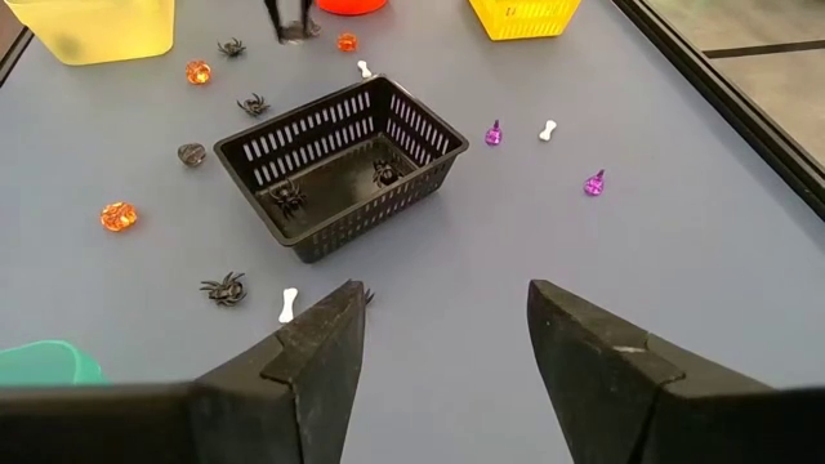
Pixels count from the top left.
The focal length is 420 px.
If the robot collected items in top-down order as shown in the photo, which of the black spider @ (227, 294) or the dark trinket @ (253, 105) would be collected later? the black spider
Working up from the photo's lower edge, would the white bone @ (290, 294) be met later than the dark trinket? no
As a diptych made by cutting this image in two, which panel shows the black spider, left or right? left
